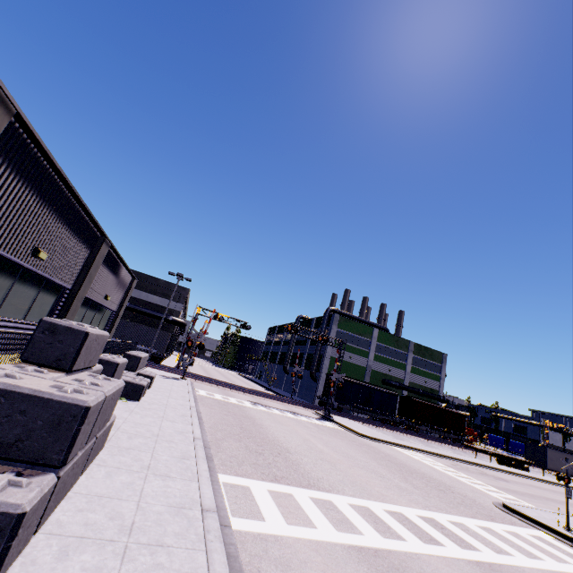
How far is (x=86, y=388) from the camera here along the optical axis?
5.41m

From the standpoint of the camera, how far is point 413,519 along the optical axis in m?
9.53

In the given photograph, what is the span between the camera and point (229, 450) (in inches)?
442

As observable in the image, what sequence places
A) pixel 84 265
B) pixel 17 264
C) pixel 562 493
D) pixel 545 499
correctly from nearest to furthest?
pixel 17 264, pixel 84 265, pixel 545 499, pixel 562 493

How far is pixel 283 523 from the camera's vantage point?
6914 mm

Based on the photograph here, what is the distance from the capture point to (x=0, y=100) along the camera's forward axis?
5.19 m

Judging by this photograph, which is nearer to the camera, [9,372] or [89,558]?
[89,558]

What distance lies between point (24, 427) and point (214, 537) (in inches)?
143

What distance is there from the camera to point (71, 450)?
4383mm

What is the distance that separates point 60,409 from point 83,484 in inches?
95.9

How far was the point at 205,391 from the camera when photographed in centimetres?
2617

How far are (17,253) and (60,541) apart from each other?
6.76m

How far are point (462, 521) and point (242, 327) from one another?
33.3m

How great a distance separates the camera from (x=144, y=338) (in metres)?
34.3

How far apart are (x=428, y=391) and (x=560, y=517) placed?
39.5 metres

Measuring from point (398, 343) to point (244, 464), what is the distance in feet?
155

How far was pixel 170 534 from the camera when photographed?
4926mm

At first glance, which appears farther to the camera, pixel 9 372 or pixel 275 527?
pixel 275 527

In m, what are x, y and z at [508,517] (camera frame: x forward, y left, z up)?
(13.03, -10.08, -10.53)

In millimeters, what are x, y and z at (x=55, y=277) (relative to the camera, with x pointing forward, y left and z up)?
(9758, 7852, 320)

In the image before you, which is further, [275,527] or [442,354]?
[442,354]

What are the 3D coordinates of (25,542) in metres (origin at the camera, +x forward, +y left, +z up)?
(3.74, 3.41, -3.34)

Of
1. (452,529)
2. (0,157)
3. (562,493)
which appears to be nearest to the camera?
(0,157)
